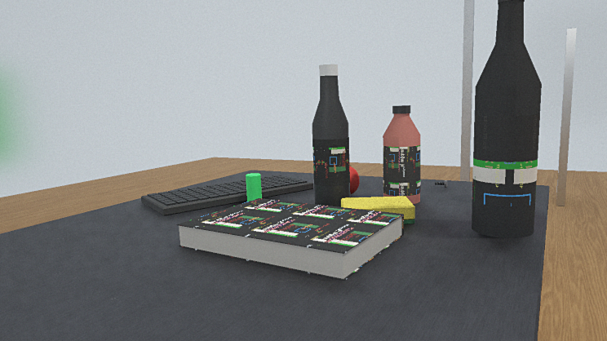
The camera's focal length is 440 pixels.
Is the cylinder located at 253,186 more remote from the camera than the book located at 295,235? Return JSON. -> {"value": true}
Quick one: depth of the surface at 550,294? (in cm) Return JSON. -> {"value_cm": 175.1}
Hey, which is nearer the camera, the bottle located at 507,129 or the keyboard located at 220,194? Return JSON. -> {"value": "bottle"}
